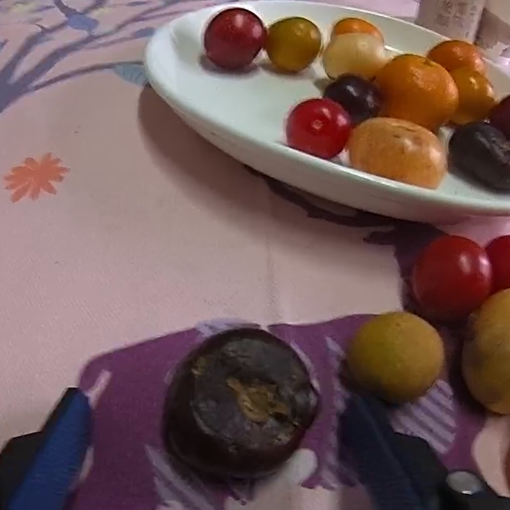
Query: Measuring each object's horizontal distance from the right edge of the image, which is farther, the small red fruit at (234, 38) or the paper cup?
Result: the small red fruit
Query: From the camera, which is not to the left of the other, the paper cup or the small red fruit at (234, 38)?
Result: the paper cup
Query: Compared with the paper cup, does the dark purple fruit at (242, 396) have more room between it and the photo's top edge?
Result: yes
